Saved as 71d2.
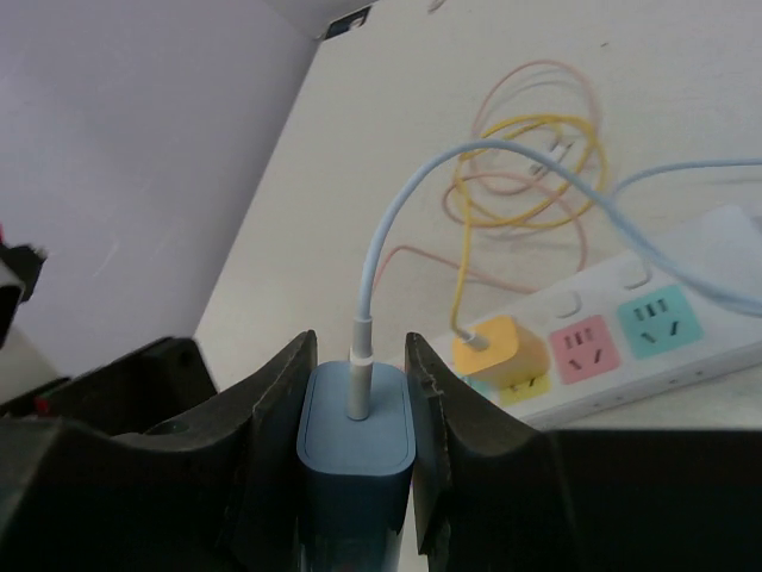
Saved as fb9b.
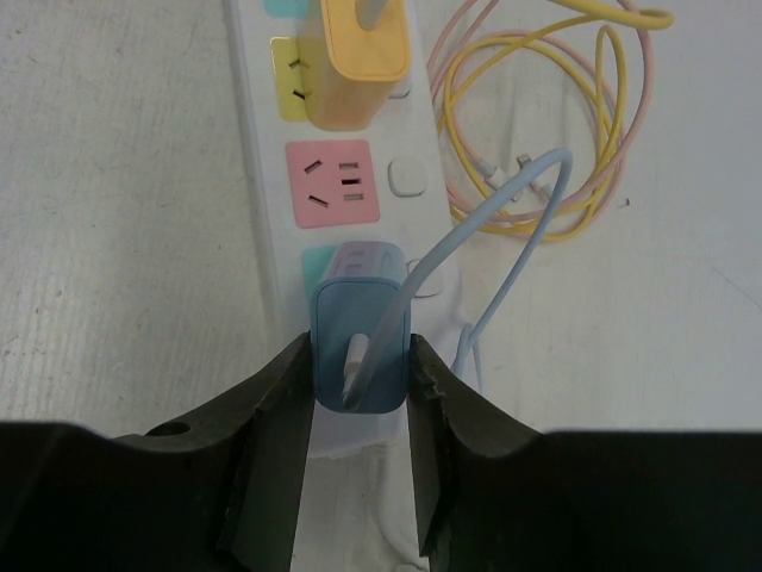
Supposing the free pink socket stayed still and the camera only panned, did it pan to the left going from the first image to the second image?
no
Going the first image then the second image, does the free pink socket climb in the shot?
yes
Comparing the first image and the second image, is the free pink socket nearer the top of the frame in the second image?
yes
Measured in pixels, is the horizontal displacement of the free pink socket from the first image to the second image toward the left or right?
left
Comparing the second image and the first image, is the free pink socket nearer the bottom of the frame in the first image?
yes
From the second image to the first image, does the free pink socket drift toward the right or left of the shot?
right
